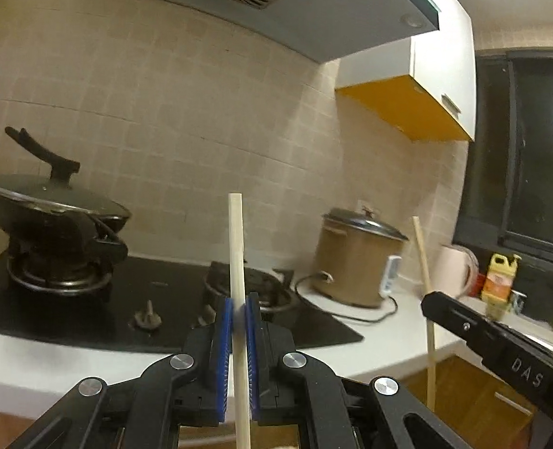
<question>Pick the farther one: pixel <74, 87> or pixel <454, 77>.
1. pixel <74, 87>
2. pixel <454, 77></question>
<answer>2</answer>
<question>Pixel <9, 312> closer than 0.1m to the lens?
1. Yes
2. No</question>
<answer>2</answer>
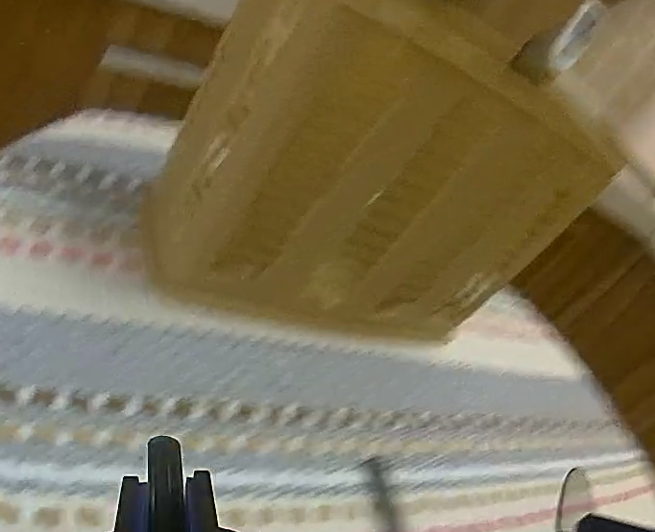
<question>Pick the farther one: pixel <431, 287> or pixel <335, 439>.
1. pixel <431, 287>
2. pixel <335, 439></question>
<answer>1</answer>
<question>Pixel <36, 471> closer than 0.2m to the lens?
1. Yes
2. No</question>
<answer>1</answer>
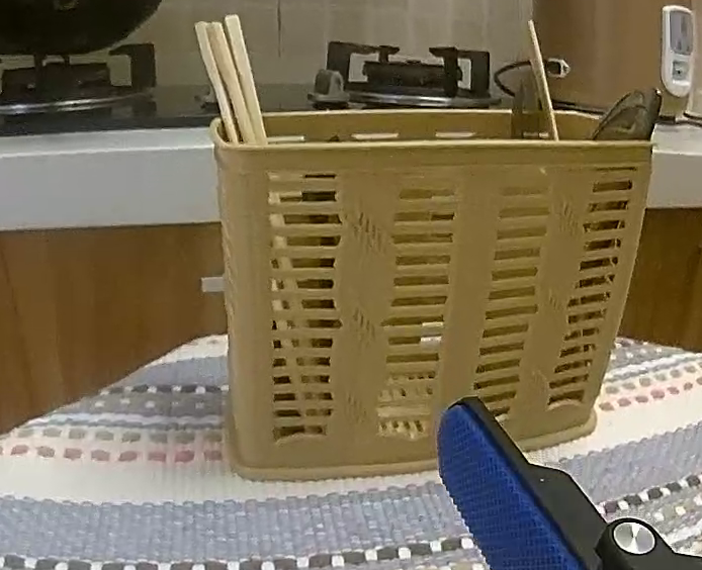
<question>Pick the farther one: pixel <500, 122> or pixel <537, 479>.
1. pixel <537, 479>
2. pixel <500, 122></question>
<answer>2</answer>
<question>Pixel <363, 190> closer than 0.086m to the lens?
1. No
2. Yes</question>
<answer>1</answer>
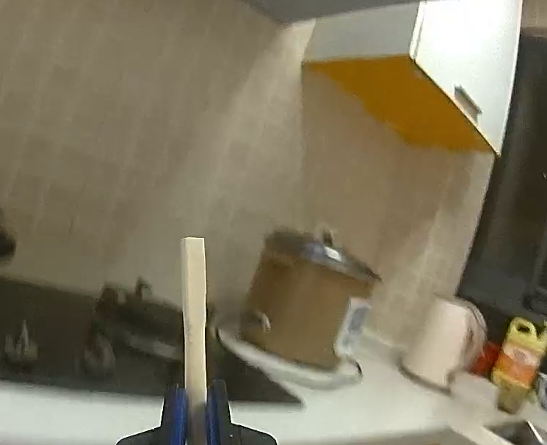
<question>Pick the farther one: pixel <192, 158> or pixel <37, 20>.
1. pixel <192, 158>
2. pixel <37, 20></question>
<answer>1</answer>
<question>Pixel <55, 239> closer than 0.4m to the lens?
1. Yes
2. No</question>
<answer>2</answer>
